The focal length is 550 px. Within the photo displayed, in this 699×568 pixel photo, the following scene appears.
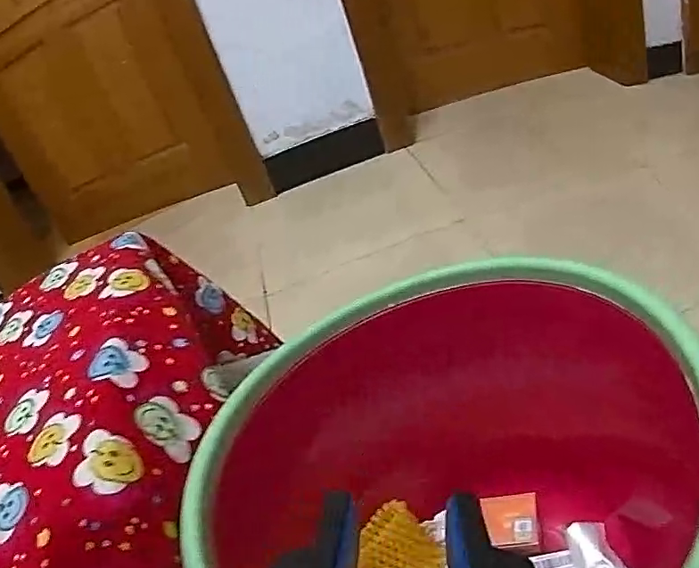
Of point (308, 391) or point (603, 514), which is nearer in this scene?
point (308, 391)

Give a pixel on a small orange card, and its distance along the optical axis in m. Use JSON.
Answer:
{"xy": [508, 522], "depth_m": 0.364}

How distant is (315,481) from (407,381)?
3.32 inches

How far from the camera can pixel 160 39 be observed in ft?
4.837

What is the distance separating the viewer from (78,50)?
148.2 cm

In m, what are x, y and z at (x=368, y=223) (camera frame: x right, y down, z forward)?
(0.047, -0.152, 1.370)

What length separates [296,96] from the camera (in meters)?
1.491

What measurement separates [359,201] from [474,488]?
114.2cm

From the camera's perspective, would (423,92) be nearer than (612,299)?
No

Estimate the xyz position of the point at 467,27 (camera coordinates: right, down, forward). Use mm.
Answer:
(371, -875, 1669)

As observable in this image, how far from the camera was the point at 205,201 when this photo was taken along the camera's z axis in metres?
1.766

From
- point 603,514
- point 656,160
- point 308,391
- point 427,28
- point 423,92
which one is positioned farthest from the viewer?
point 423,92

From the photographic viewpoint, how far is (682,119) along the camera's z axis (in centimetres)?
139.7

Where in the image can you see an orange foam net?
(392, 567)

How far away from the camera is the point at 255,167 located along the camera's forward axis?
5.190 ft

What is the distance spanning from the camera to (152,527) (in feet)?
0.708

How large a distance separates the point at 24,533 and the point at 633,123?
168.3 centimetres

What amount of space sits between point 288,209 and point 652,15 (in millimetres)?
1385

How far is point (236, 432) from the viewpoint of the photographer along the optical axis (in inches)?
10.58
